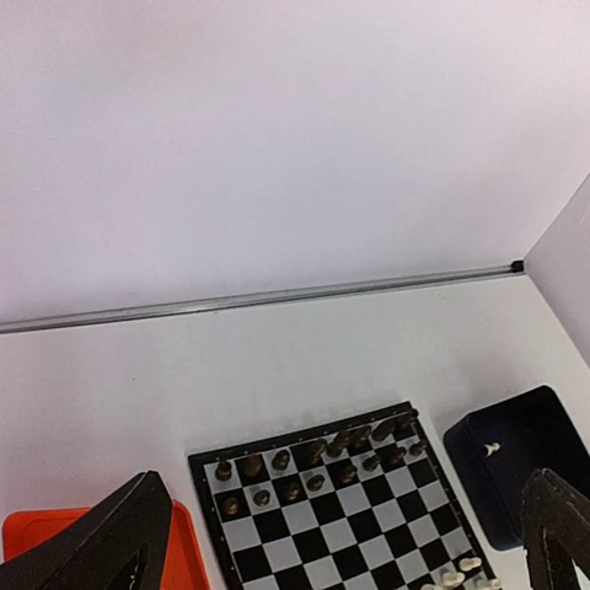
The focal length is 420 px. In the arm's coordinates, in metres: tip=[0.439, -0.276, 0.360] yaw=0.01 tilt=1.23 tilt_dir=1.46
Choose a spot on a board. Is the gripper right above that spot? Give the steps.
Board: pixel (390, 529)
Going straight down, the gripper lands at: (229, 575)
Error right in the image ~ 0.167 m
Error up in the image ~ 0.063 m
Image right, in the arm's axes = (cos(yaw), sin(yaw)) = (cos(0.01), sin(0.01)) = (1.000, 0.010)
Image up, in the arm's axes = (-sin(yaw), cos(yaw)) = (-0.010, 1.000)
Move = error right * image right + error up * image up = 0.167 * (1.000, 0.010) + 0.063 * (-0.010, 1.000) = (0.166, 0.065) m
New position = tip + move = (0.439, -0.276) + (0.166, 0.065) = (0.605, -0.211) m
Length of the move = sqrt(0.166**2 + 0.065**2) = 0.178 m
Lined up (within 0.02 m)? 0.178 >= 0.02, so no
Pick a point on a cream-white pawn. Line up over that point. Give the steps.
Cream-white pawn: pixel (467, 564)
Going straight down, the gripper lands at: (229, 575)
Error right in the image ~ 0.259 m
Error up in the image ~ 0.017 m
Image right, in the arm's axes = (cos(yaw), sin(yaw)) = (cos(0.01), sin(0.01)) = (1.000, 0.010)
Image up, in the arm's axes = (-sin(yaw), cos(yaw)) = (-0.010, 1.000)
Move = error right * image right + error up * image up = 0.259 * (1.000, 0.010) + 0.017 * (-0.010, 1.000) = (0.259, 0.020) m
New position = tip + move = (0.439, -0.276) + (0.259, 0.020) = (0.698, -0.256) m
Length of the move = sqrt(0.259**2 + 0.020**2) = 0.260 m
Lined up to begin with (within 0.02 m)? 0.260 >= 0.02, so no
